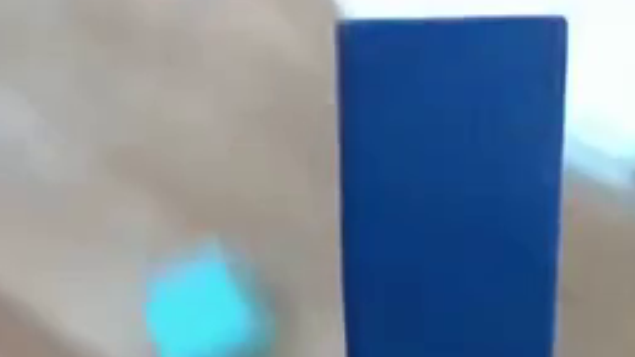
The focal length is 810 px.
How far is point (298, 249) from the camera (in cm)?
28.1
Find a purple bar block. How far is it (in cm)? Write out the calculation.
Pixel: (455, 273)
Edge pixels: (346, 318), (554, 318)
Span in pixels = 554 − 346 = 208 px
Real span ≈ 2.4 cm
Distance from the camera = focal length × real span ÷ span in pixels = 810 × 2.4 ÷ 208 = 9.3 cm
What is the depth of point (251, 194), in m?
0.290
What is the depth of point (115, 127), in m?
0.311
